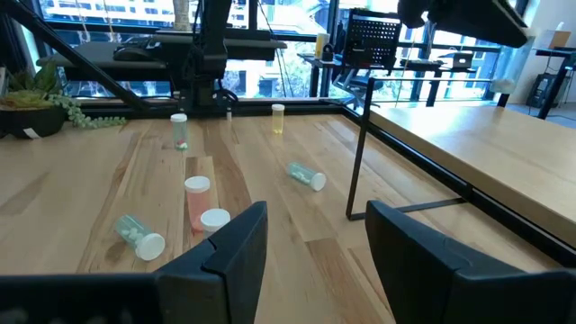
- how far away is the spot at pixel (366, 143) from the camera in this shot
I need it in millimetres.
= 628
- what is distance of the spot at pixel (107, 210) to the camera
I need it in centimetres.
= 35.7
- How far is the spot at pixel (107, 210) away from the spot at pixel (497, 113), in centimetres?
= 48.6
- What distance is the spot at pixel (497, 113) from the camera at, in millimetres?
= 342
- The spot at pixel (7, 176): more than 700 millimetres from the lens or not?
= nope
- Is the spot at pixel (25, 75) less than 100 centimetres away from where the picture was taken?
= yep
